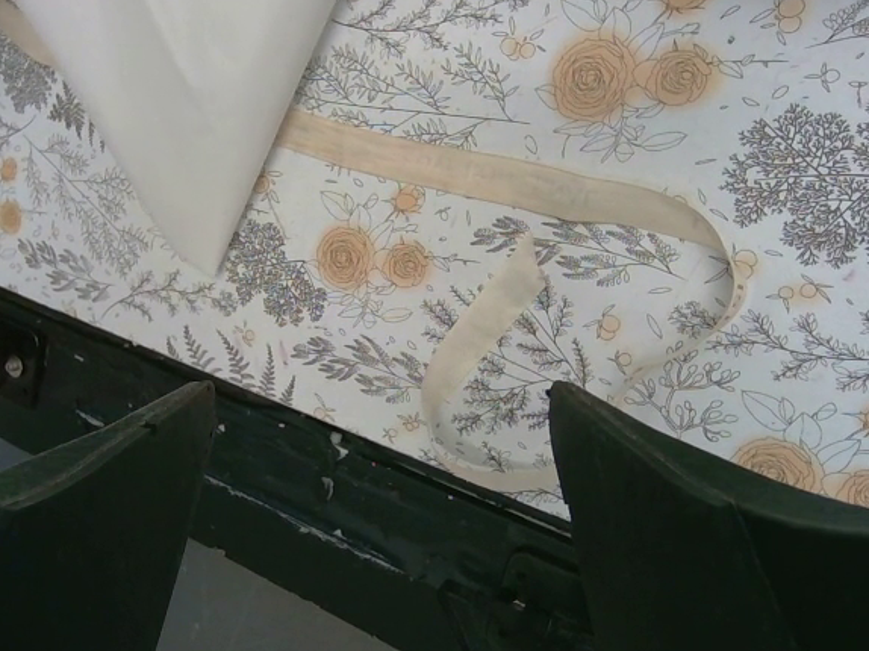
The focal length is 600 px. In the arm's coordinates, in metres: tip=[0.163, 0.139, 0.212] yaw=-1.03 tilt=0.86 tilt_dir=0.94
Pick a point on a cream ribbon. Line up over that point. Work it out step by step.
Cream ribbon: pixel (524, 185)
Spot straight below the gripper: (532, 319)
Offset right in the picture ~ -0.006 m
Offset up in the picture ~ 0.072 m
Picture right, in the arm's axes = (cos(yaw), sin(yaw)) = (cos(-1.03), sin(-1.03)) = (0.515, -0.857)
Picture up, in the arm's axes = (-sin(yaw), cos(yaw)) = (0.857, 0.515)
Move = offset right * picture right + offset up * picture up = -0.006 * (0.515, -0.857) + 0.072 * (0.857, 0.515) = (0.059, 0.042) m
Goal = tip + move = (0.163, 0.139) + (0.059, 0.042) = (0.222, 0.181) m
Length of the move = sqrt(0.059**2 + 0.042**2) = 0.072 m
Lined up before the move (within 0.02 m)? 0.072 >= 0.02, so no
